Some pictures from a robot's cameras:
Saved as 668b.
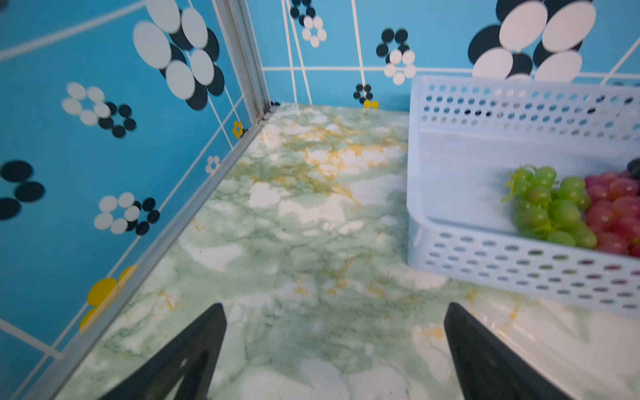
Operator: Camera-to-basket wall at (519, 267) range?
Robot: Maybe 17.5 centimetres.
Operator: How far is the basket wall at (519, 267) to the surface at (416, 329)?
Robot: It's about 9.3 centimetres.
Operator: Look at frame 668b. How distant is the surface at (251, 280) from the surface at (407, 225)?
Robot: My estimate is 17.5 centimetres.
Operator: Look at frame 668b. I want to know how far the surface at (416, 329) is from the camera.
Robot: It's about 18.8 centimetres away.
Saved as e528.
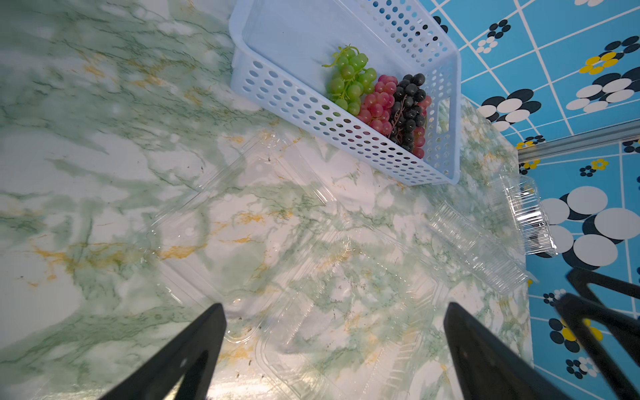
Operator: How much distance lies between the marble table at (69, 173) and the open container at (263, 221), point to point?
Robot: They're about 15.9 centimetres apart.
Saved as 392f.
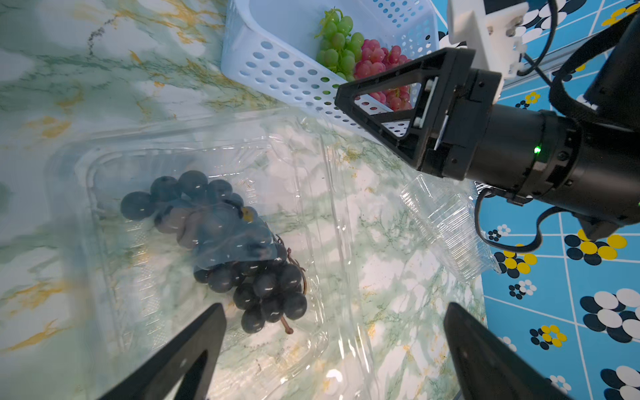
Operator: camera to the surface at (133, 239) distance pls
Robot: Close to 16.1 centimetres.
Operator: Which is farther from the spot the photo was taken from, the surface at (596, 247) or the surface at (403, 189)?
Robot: The surface at (596, 247) is further.
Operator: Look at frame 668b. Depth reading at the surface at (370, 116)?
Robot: Somewhere near 41.9 centimetres.
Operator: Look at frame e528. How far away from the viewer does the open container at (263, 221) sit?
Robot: I'd say 25.5 centimetres.
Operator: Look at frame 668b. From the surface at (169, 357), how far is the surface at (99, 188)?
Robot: 26.0 centimetres or so.
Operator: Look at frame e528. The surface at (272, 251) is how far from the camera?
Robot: I'd say 25.5 centimetres.
